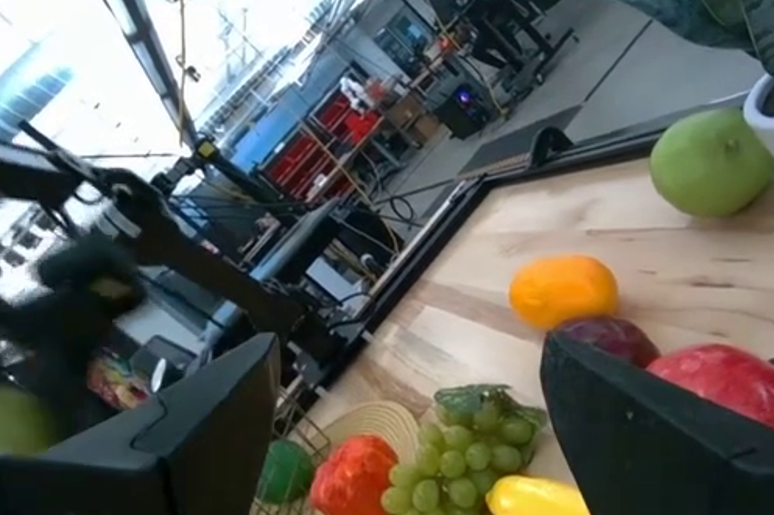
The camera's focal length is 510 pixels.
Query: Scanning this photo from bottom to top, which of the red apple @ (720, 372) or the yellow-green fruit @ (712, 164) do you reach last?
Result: the yellow-green fruit
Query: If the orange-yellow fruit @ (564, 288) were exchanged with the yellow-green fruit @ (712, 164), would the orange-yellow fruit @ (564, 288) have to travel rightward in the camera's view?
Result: yes
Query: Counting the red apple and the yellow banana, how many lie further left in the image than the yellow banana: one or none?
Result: none
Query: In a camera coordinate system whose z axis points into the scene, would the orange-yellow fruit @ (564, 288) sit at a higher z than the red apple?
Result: yes
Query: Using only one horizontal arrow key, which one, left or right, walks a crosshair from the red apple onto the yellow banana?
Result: left
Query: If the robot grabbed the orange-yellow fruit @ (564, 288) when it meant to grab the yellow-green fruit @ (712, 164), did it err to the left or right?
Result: left
